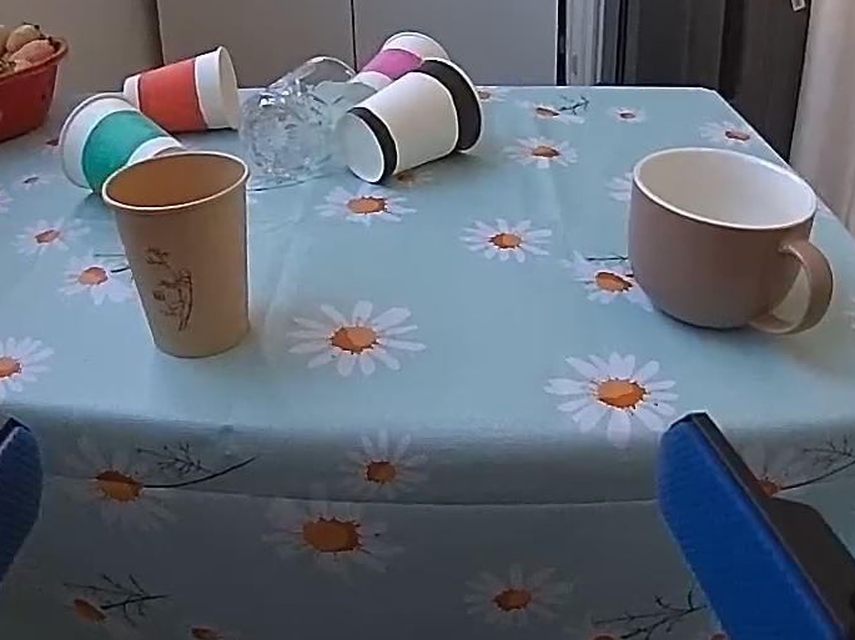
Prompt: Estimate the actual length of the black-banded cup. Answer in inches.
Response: 4.3 inches

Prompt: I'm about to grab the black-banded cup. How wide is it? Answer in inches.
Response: 2.6 inches

